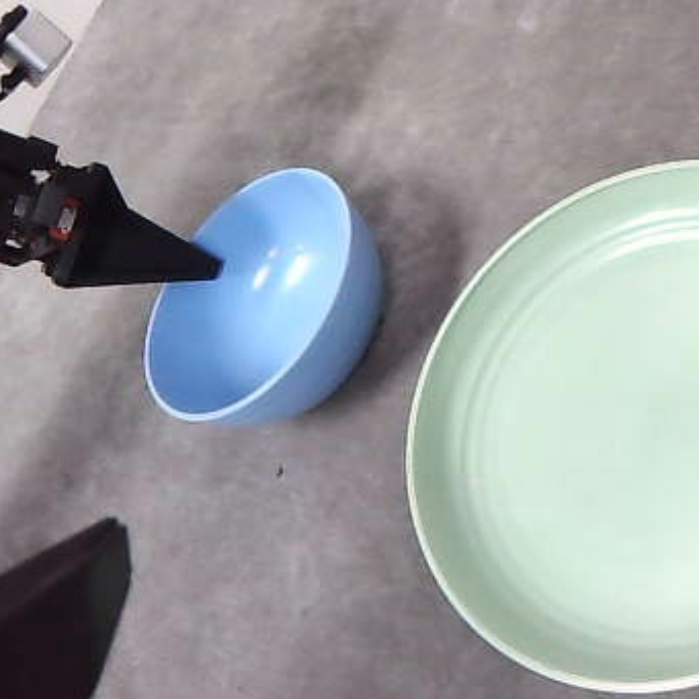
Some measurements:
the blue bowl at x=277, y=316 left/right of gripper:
left
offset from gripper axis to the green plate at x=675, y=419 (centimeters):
right 7.6, down 8.5
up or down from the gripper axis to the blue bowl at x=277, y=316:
down
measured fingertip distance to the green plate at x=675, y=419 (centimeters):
23.1
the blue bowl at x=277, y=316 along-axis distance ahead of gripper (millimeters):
353
